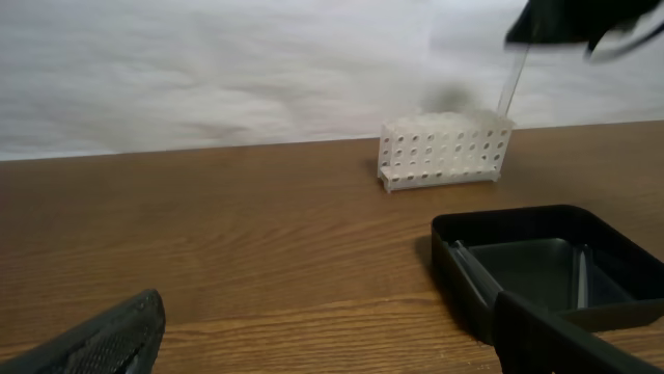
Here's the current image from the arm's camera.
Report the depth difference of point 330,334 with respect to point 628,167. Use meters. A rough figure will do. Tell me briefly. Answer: Estimated -0.26m.
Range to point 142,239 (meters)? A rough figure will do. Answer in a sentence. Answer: I'd say 0.39m.
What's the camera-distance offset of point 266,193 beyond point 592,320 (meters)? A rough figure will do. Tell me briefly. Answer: 0.21m farther.
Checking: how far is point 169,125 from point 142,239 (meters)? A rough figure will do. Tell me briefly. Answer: Somewhere around 0.27m.
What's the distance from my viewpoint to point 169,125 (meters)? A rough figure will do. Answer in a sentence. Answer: Its depth is about 0.59m.
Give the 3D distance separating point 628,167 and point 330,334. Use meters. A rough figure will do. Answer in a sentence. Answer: The distance is about 0.58m.
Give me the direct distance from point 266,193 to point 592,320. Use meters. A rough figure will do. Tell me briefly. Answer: ~0.38m
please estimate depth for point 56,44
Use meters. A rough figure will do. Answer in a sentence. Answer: Point 56,44 sits about 0.50m away.
